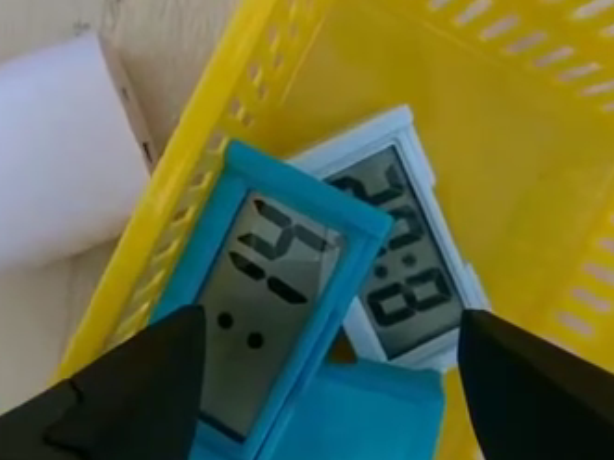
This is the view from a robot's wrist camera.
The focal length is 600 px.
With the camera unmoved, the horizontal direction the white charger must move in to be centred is right.
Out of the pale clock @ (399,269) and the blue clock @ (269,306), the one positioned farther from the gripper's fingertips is the pale clock.
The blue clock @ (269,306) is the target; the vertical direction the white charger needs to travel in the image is down.
